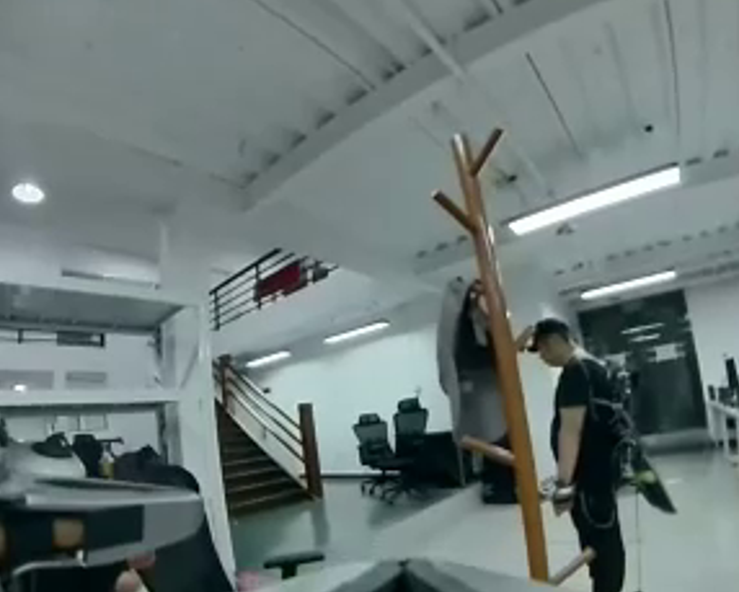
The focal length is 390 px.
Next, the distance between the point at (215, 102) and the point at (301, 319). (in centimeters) 337
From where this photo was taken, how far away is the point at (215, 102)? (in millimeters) 1905
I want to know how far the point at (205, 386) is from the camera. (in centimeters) 177
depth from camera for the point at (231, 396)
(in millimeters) 5027
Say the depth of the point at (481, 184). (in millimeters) 2859
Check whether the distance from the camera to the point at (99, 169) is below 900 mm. Nope.
